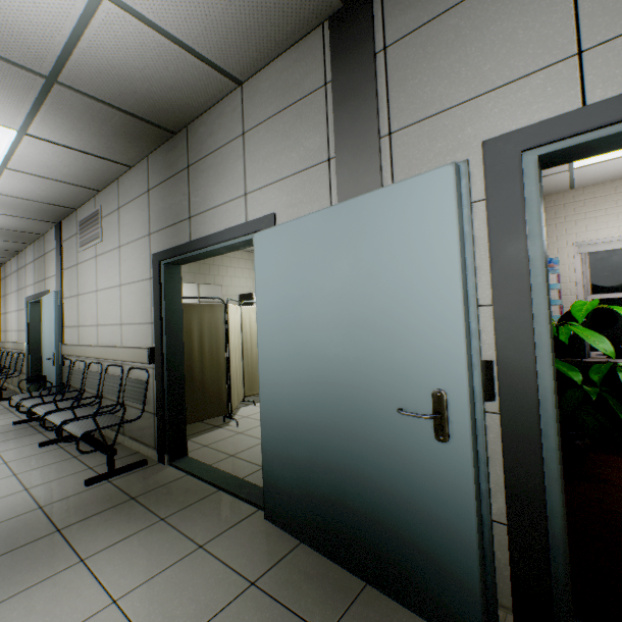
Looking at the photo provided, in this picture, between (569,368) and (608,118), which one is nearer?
(608,118)

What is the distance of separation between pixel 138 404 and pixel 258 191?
2.88 meters

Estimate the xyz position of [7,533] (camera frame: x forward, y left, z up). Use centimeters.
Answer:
(234, 214, -157)

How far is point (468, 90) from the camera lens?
5.03 ft

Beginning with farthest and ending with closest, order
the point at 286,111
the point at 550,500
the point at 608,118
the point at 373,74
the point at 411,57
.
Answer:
the point at 286,111 → the point at 373,74 → the point at 411,57 → the point at 550,500 → the point at 608,118

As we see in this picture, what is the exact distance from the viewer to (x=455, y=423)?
4.54 feet

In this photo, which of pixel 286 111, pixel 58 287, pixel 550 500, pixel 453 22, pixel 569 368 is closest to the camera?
pixel 550 500

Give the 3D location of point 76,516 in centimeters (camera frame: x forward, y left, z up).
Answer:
(251, 178, -156)

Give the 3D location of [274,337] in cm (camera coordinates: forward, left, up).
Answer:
(221, 24, -17)

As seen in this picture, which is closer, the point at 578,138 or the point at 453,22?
the point at 578,138

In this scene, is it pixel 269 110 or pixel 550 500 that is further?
pixel 269 110

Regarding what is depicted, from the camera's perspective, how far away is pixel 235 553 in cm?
203

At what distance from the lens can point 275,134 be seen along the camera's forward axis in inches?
92.4

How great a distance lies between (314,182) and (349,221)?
0.55 metres

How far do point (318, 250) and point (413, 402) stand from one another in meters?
0.98

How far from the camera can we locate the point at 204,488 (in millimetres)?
2836

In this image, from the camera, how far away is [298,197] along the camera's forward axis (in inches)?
87.3

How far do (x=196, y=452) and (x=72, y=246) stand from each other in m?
4.01

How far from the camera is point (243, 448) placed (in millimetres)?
3704

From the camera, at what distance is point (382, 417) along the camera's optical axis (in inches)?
64.2

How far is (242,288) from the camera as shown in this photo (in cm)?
853

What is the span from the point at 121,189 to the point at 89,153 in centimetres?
58

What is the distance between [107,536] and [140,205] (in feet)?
10.4
